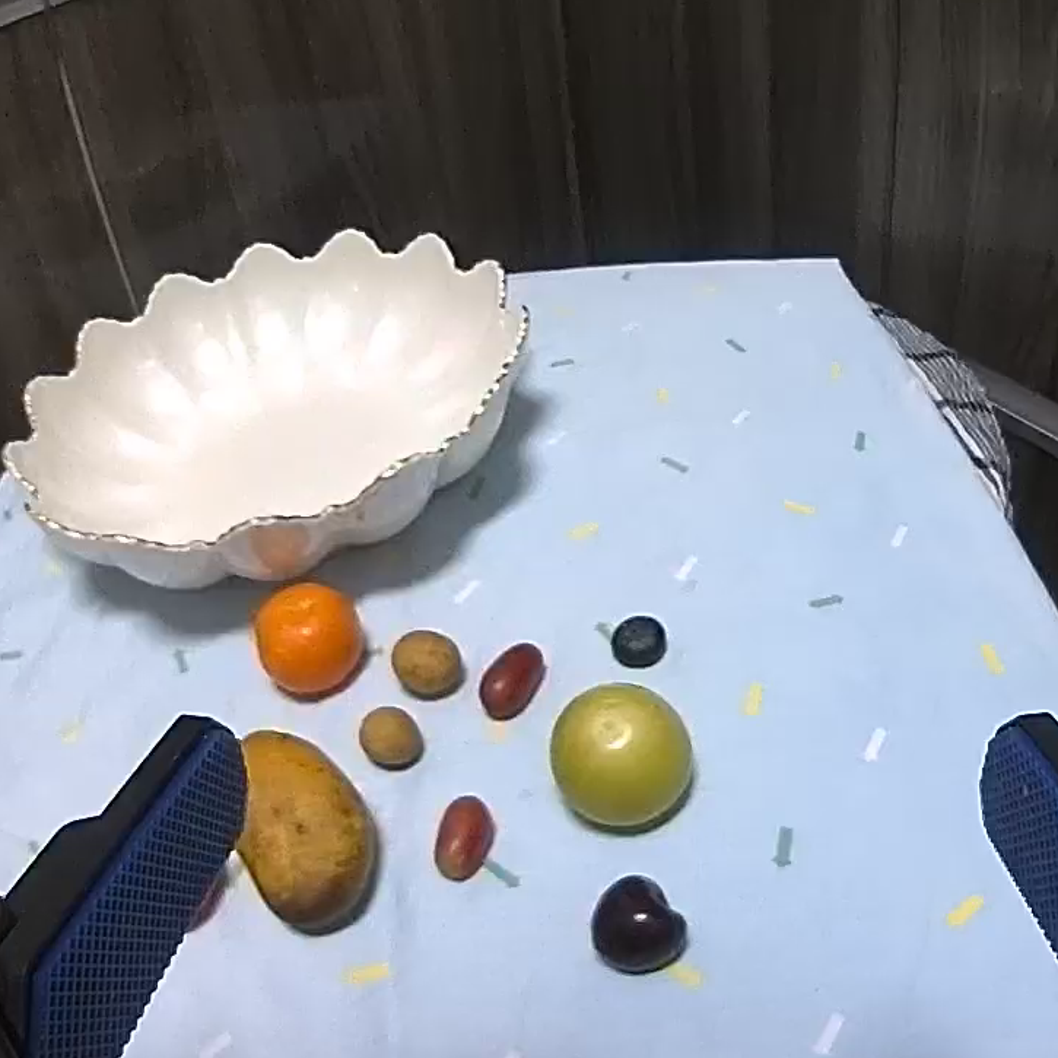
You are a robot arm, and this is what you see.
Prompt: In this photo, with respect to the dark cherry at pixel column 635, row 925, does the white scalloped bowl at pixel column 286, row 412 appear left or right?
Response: Left

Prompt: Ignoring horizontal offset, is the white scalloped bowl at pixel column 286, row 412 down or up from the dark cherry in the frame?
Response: Up

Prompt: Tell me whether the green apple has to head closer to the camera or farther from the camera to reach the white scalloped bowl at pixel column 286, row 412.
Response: Farther

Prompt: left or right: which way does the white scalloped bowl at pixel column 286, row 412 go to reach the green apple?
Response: Right

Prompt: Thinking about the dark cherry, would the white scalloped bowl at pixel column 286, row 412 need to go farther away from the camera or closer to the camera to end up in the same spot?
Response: Closer

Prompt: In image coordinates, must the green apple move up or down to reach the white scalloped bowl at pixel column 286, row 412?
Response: Up

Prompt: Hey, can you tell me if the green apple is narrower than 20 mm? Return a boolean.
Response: False

